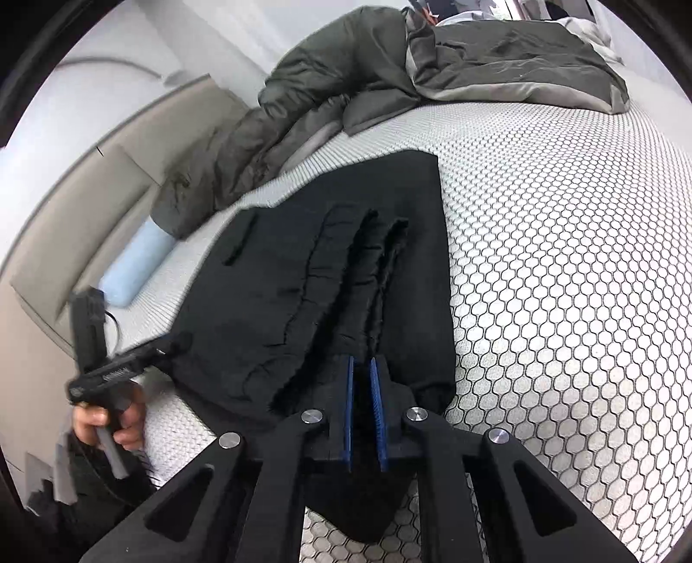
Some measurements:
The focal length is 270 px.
What's the camera depth reading for the point at (554, 194)? (Unit: inches) No need to be exact. Just the number.
Answer:
7
Work out how far the point at (207, 113) is from the point at (414, 504). (Unit: inches) No need to be exact. Just the number.
Answer:
81
10 inches — is the point at (411, 132) closer than that to the camera? (Y/N)
Answer:
N
Which one's nearer, the point at (473, 440) or the point at (393, 312)?
Answer:
point at (473, 440)
how far the point at (441, 290) from the point at (473, 440)
(Unit: inches) No need to be exact. Just the number.
Answer:
4
Let me know the depth of the point at (441, 290). (Unit: inches) No need to be exact. Just the number.
Answer:
6
Find out if the point at (207, 113) is farther than 30 inches from the camera
(Y/N)
Answer:
Y
